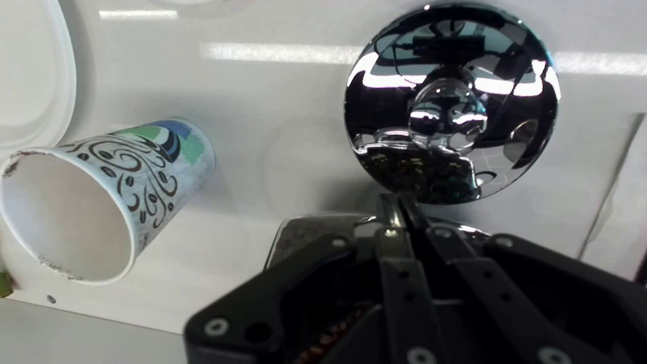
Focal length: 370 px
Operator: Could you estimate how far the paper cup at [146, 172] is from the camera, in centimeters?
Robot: 21.6 cm
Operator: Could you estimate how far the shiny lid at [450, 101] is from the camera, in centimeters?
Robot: 22.9 cm
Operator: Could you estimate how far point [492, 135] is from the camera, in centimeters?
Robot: 23.2 cm
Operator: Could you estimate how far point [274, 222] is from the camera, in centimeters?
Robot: 31.2 cm
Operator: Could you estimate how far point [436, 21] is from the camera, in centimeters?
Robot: 21.6 cm
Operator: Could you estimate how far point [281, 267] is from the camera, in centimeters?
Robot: 10.7 cm
